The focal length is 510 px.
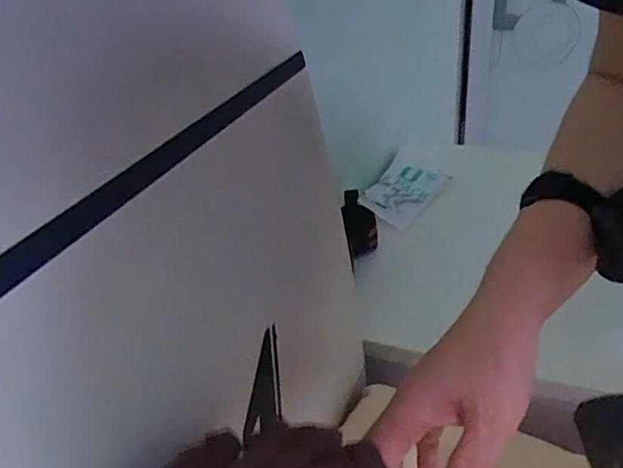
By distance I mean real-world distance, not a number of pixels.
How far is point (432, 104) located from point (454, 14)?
0.241 metres

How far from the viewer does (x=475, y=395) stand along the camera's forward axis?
25.4 cm

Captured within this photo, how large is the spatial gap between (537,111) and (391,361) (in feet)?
3.555

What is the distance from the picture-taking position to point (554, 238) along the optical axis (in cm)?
28.8

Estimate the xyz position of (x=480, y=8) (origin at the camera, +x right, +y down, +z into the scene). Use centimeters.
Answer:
(46.2, -61.5, 139.1)

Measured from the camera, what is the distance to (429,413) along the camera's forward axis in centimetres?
26.5

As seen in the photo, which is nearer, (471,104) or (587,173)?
(587,173)

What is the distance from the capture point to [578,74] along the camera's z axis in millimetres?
1300

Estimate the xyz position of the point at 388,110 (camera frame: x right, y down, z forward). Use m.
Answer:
(0.195, -0.309, 1.279)

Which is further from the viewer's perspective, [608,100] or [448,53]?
[448,53]

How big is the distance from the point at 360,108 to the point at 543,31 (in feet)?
1.881

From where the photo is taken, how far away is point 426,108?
1.447 meters

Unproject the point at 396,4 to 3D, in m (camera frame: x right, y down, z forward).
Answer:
(0.178, -0.478, 1.063)

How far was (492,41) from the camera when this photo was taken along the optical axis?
1.416m

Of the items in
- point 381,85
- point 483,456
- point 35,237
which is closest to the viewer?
point 35,237

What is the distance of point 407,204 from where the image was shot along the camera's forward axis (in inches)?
29.63

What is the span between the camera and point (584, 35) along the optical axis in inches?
51.28

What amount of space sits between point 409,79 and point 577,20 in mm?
451

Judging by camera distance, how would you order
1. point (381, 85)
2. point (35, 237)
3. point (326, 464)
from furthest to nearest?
point (381, 85)
point (326, 464)
point (35, 237)

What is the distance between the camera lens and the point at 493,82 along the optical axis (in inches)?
54.02

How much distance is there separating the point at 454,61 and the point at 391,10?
0.450 meters

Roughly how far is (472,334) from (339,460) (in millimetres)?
107
